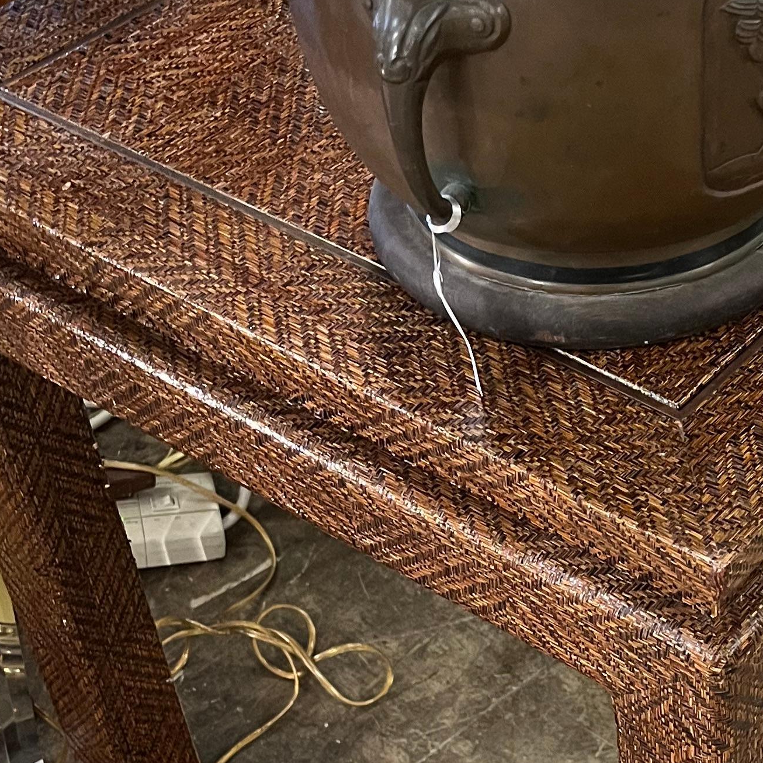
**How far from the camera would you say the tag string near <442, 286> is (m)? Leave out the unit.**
1.256

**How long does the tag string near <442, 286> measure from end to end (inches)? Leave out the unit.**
3.7

